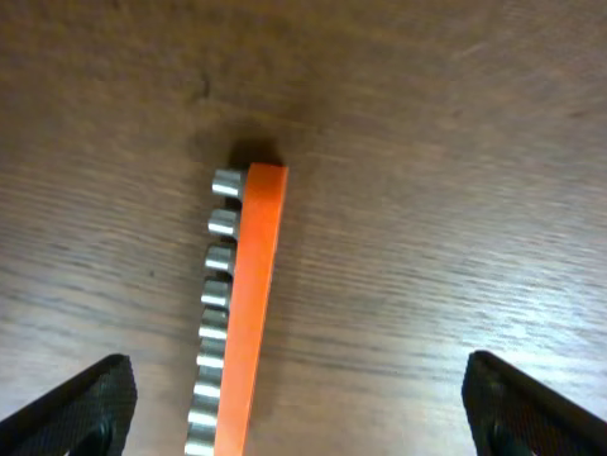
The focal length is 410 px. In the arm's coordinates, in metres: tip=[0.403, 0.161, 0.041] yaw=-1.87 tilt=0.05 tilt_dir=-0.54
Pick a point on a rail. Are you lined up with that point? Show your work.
Rail: at (244, 304)
Spot straight below the gripper: (298, 271)
Gap right in the image ≈ -0.016 m
Gap up in the image ≈ -0.001 m
Image right, in the arm's axes = (cos(yaw), sin(yaw)) = (cos(-1.87), sin(-1.87)) = (-0.295, -0.956)
Image up, in the arm's axes = (-sin(yaw), cos(yaw)) = (0.956, -0.295)
Move = gap right × image right + gap up × image up = -0.016 × (-0.295, -0.956) + (-0.001) × (0.956, -0.295) = (0.004, 0.016) m
Goal = tip + move = (0.403, 0.161) + (0.004, 0.016) = (0.407, 0.177) m
Length of the move = √(0.004² + 0.016²) = 0.016 m
Lined up (within 0.02 m)? 0.016 < 0.02, so yes
